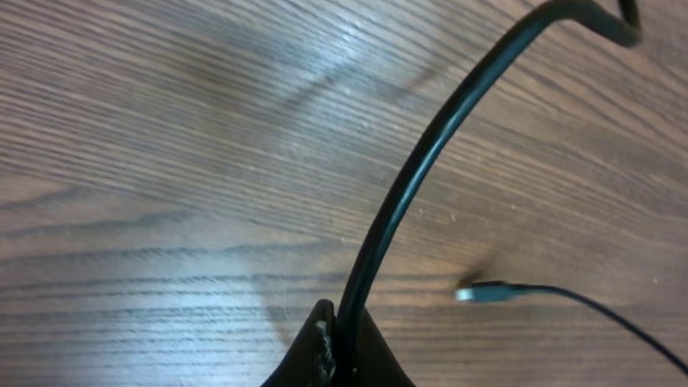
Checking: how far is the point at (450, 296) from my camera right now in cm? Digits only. 22.8
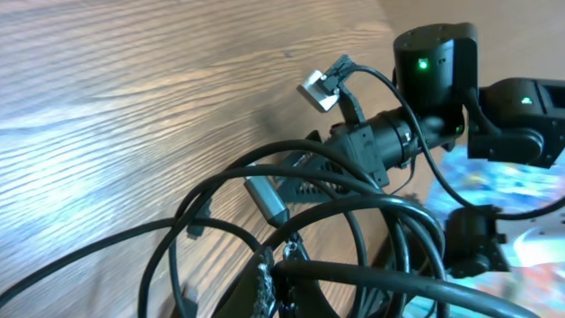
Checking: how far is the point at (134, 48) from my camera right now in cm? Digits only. 28.8
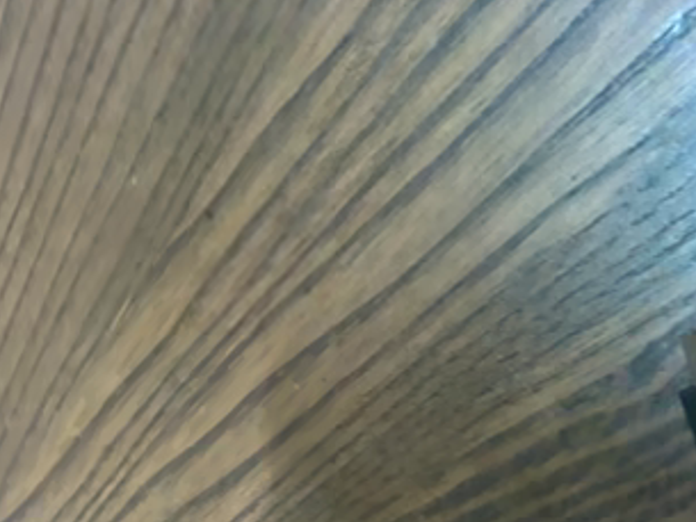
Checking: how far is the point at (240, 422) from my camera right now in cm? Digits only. 14.5
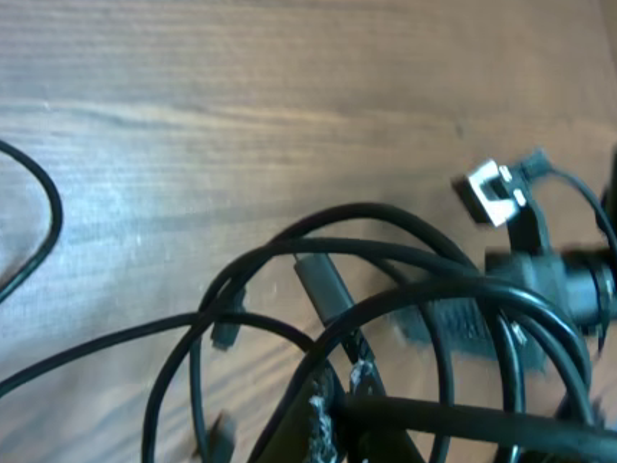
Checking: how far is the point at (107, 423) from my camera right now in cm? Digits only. 26.2
